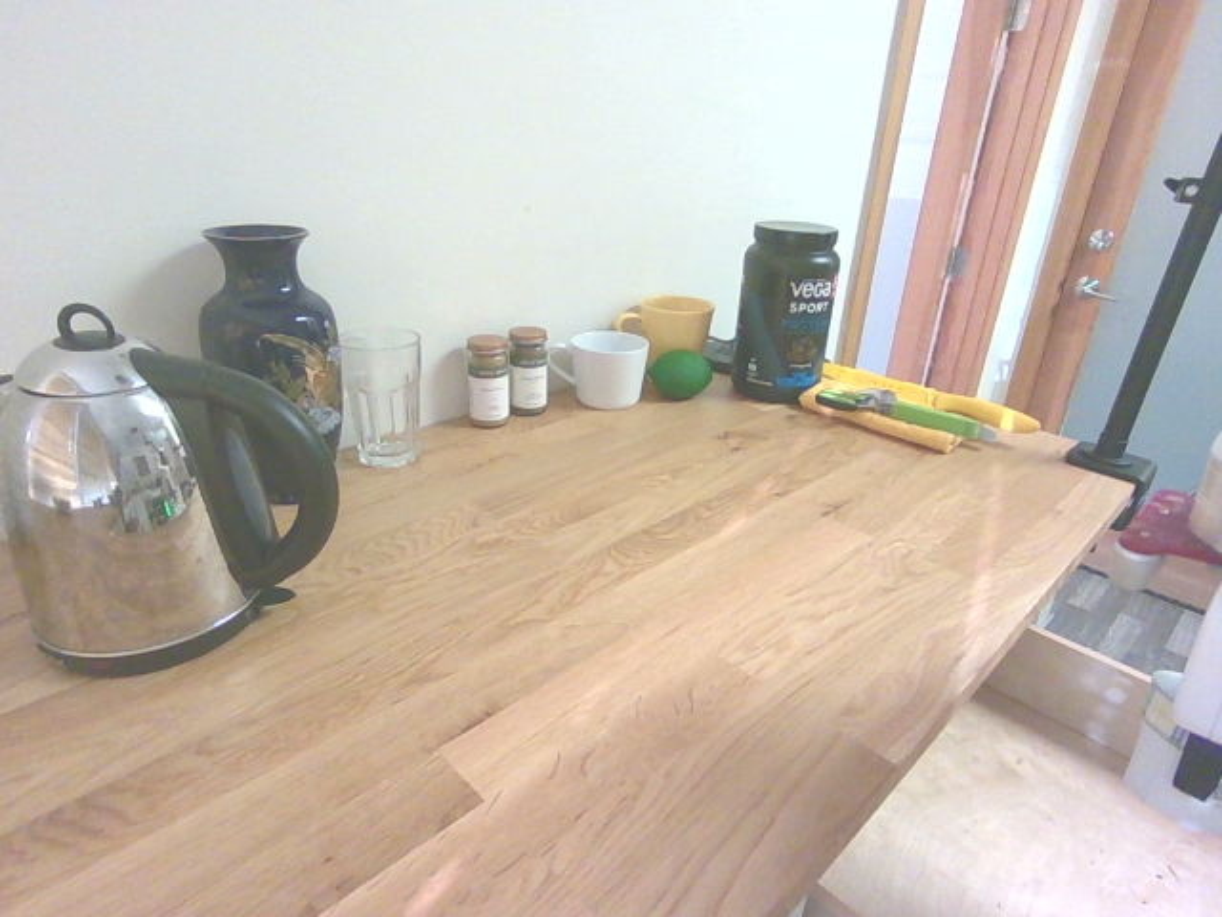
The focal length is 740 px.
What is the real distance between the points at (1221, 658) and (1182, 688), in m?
0.025
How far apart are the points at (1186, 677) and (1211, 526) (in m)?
0.087
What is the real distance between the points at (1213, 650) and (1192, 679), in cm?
1.8
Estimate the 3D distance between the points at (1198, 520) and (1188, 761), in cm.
16.4
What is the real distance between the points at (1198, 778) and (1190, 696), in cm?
14.1
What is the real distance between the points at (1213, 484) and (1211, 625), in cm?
8.4
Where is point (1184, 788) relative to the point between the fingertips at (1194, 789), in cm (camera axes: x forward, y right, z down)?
-0.3, -0.9, -0.3
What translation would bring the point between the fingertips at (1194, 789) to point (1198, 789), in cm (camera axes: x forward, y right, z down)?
-0.9, -0.5, -0.4
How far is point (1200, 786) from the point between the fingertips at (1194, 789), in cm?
1.5
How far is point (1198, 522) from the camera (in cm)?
41.7
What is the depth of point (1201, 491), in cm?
41.7
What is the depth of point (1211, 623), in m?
0.369
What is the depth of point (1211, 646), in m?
0.366
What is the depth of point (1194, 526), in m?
0.421
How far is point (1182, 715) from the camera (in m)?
0.379
